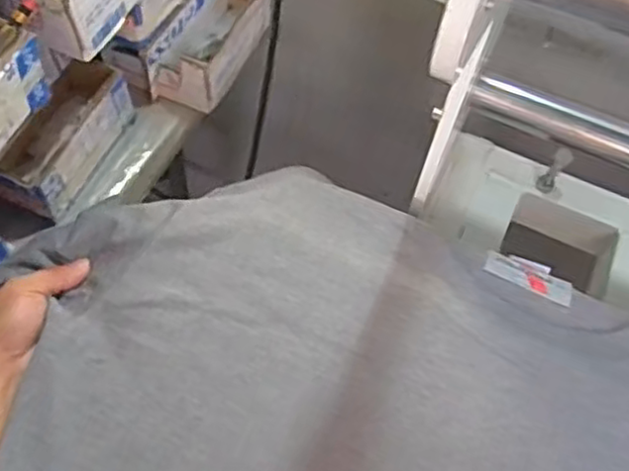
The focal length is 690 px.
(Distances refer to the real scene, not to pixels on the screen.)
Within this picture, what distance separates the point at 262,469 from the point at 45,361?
17.0 cm

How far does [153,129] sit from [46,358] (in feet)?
1.04

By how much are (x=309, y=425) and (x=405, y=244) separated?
0.16 m

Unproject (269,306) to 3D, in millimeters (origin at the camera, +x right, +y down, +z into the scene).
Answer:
(-33, 50, 495)

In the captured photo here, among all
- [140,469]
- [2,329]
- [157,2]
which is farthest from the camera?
[157,2]

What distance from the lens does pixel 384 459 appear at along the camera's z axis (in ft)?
1.48

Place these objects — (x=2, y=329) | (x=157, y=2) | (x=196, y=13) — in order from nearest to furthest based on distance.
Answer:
(x=2, y=329) → (x=157, y=2) → (x=196, y=13)

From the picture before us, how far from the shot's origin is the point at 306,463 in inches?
17.46

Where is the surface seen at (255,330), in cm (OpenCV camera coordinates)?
(-4.3, 6.6, 48.6)

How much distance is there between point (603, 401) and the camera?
0.48 m

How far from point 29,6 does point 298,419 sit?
1.141 ft

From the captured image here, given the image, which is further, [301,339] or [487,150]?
[487,150]

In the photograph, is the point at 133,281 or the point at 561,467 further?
the point at 133,281

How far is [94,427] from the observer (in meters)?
0.45

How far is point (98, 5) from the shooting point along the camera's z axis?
549mm

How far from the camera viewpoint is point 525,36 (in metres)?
0.72

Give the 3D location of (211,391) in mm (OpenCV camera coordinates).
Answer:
(-70, 103, 461)

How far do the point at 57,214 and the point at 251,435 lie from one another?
325mm

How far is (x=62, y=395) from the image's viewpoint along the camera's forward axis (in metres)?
0.46

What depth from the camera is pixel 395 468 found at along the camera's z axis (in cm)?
44.9

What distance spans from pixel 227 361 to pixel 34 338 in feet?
0.48

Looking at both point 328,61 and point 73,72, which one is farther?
point 328,61

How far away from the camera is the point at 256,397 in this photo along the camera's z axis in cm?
46.1
